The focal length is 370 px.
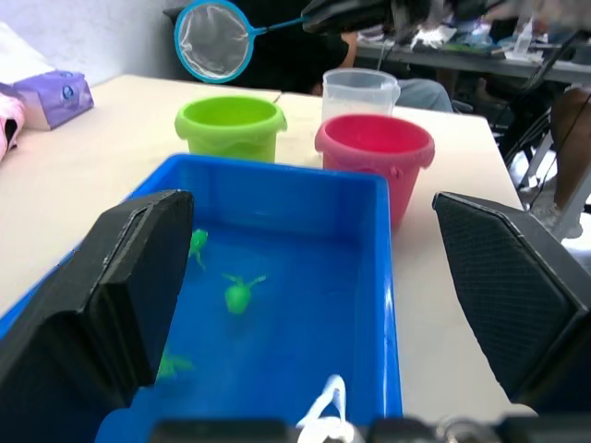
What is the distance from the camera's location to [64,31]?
672 millimetres

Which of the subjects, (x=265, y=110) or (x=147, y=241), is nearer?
(x=147, y=241)

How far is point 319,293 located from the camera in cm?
26.7

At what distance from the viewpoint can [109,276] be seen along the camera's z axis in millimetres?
57

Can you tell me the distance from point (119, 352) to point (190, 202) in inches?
1.73

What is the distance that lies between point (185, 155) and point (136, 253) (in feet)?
0.898

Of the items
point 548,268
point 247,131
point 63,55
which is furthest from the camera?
point 63,55

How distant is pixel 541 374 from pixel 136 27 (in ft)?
3.258

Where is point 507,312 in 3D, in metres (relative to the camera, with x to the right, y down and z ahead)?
(0.041, 0.018, 0.068)

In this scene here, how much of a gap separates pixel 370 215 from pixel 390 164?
57 mm

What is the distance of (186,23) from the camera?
0.312 m

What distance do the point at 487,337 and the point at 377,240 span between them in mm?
156

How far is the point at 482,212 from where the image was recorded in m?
0.077

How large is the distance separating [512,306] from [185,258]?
73 millimetres

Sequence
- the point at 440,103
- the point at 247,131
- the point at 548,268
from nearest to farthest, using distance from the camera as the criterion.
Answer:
the point at 548,268, the point at 247,131, the point at 440,103

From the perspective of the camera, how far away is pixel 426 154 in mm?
315

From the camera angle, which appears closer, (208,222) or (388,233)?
(388,233)

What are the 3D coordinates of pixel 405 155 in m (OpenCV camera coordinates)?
(0.096, -0.055, 0.306)

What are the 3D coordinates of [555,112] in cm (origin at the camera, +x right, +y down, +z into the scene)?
(90.7, -37.2, 122.5)

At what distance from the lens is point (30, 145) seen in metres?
0.506

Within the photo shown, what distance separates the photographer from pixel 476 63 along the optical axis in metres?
1.058

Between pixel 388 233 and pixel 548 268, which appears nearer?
pixel 548 268

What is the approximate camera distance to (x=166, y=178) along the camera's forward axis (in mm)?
295
